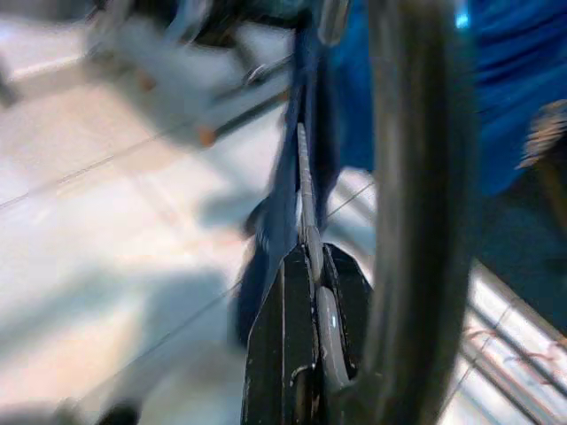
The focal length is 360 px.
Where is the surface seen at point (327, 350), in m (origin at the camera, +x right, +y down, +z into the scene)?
(0.008, 0.025, 0.064)

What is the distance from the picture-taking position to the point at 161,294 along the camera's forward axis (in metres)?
0.849

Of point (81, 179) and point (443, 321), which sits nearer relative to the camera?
point (443, 321)

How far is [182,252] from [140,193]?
0.213 m

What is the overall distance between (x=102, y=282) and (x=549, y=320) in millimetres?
1149

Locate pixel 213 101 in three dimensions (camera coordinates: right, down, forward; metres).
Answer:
(-0.165, -0.259, 0.862)

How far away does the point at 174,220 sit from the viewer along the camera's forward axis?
94.7cm

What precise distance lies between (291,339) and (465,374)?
3.162 ft

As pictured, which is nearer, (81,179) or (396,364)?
(396,364)

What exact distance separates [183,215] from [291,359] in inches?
36.79

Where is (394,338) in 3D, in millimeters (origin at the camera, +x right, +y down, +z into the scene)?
(18, 21, 58)

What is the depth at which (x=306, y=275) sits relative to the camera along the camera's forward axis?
8.0cm

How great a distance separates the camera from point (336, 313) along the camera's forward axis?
70mm

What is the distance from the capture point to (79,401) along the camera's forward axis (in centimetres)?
70.8

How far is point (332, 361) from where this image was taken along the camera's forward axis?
0.062 meters

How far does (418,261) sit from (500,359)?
1.034 metres

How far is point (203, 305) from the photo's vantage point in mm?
851

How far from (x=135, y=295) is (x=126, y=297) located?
0.022m

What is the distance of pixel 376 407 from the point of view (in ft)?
0.201

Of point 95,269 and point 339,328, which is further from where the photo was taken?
point 95,269

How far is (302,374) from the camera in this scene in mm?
61
